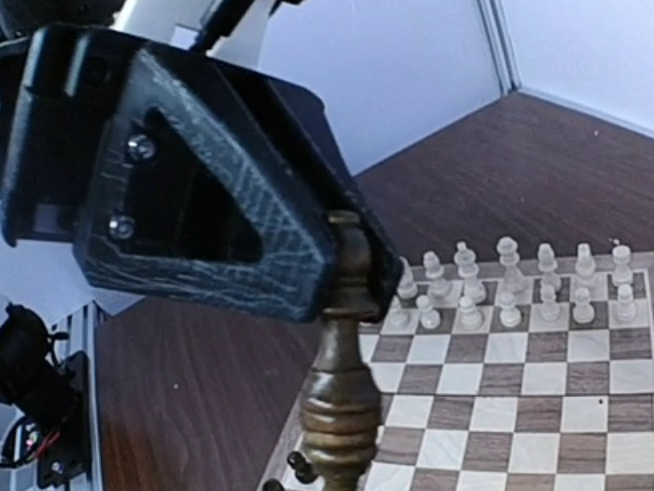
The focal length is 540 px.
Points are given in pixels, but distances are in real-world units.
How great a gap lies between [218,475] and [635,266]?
0.382 meters

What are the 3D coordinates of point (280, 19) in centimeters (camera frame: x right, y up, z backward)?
(-6.4, 29.6, -67.2)

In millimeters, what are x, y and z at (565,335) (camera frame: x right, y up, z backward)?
(172, -65, -364)

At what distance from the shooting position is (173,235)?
13.9 cm

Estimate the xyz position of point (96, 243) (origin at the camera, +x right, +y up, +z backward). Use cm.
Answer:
(-6.0, 0.1, -13.3)

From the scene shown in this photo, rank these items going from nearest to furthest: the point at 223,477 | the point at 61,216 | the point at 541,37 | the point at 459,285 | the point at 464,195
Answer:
the point at 61,216, the point at 223,477, the point at 459,285, the point at 464,195, the point at 541,37

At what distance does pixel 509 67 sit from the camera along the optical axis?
80.5cm

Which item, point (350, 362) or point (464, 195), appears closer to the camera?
point (350, 362)

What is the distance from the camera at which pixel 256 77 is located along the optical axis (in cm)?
14.8

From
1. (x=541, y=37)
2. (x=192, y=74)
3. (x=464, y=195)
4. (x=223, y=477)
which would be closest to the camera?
(x=192, y=74)

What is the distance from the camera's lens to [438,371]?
386mm

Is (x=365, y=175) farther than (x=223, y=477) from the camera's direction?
Yes

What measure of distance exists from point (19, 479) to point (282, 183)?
571 millimetres

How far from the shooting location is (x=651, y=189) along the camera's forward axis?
19.07 inches

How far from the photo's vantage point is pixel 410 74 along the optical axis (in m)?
0.772

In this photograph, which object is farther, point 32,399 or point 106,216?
point 32,399

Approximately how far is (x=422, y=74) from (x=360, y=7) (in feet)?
0.476

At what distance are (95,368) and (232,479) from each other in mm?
286

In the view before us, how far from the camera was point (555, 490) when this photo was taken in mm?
278

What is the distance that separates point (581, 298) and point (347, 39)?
507 millimetres

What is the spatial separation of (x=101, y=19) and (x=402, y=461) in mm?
308

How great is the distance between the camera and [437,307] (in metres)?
0.443

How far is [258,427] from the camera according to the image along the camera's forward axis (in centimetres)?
44.4
